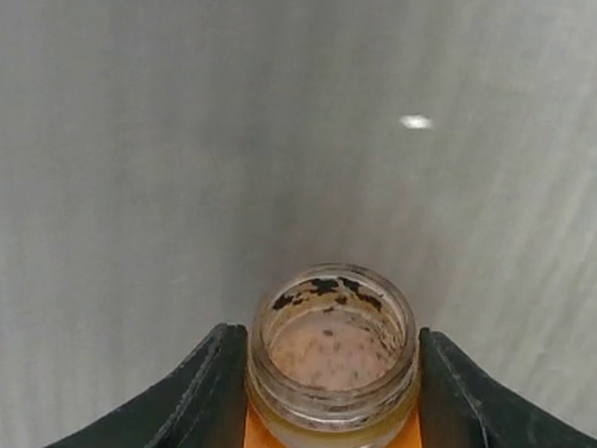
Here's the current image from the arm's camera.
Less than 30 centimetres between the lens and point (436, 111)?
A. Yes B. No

A. Yes

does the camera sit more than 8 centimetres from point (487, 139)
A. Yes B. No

A. Yes

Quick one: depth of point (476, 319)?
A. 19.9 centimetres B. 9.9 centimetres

A. 19.9 centimetres

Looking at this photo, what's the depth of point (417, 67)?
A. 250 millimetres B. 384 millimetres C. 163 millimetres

C. 163 millimetres

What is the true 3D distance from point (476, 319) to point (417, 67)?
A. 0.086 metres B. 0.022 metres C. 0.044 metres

A. 0.086 metres

